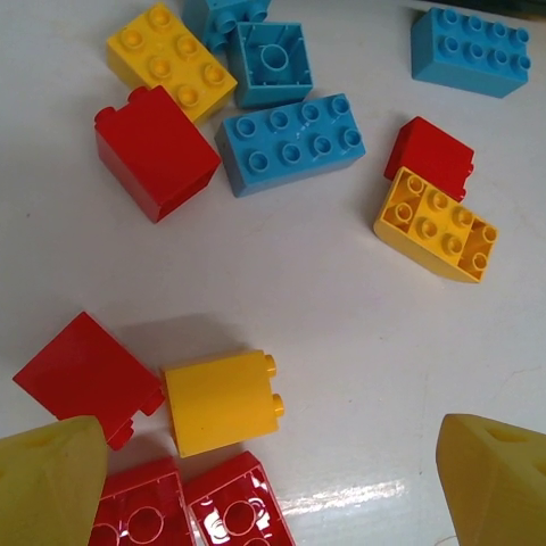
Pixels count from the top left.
Question: Depth reading at the light blue brick located at (269,65)? Tell me briefly.
Answer: Close to 20.8 cm.

Question: Relative to the claw's center line in the wrist camera, how far up or down is the light blue brick located at (269,65)? Tell me briefly.
Answer: 6.9 cm up relative to the gripper axis.

